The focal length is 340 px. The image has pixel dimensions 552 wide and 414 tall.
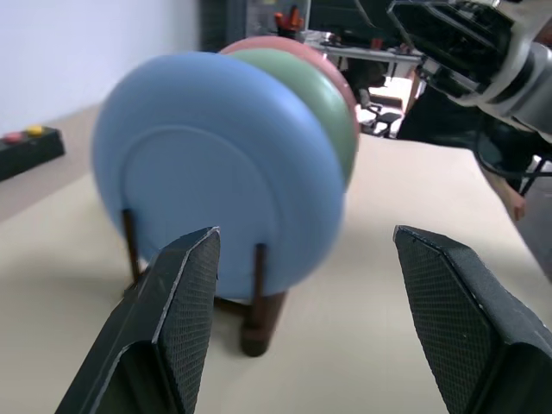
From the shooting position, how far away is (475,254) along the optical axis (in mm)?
75

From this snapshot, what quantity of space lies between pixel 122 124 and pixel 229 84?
76mm

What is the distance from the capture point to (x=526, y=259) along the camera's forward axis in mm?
391

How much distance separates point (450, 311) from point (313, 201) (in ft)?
0.457

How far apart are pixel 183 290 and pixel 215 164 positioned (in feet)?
0.469

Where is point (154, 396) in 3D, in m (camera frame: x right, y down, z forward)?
(-0.022, 0.034, 0.061)

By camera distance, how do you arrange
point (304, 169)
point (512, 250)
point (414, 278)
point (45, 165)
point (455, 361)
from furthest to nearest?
point (45, 165) > point (512, 250) > point (304, 169) > point (414, 278) > point (455, 361)

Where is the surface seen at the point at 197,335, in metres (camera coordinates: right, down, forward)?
(-0.018, 0.029, 0.077)

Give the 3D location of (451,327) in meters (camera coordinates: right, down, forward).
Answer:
(0.037, 0.025, 0.070)

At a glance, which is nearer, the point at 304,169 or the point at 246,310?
the point at 304,169

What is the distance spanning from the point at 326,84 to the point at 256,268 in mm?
170

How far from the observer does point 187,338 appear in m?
0.070

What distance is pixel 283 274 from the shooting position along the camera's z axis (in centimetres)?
24.1

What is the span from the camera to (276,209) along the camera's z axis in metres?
0.210

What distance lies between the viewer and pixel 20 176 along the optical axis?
18.47 inches

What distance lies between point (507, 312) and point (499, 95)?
263mm

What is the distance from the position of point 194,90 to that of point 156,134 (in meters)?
0.039

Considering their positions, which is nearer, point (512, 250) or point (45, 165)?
point (512, 250)

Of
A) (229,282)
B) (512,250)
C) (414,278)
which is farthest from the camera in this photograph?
(512,250)

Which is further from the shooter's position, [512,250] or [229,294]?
[512,250]

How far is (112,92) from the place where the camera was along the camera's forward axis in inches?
8.44

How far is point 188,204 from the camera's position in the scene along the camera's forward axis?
0.228 meters

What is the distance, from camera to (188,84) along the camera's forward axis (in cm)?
18.9
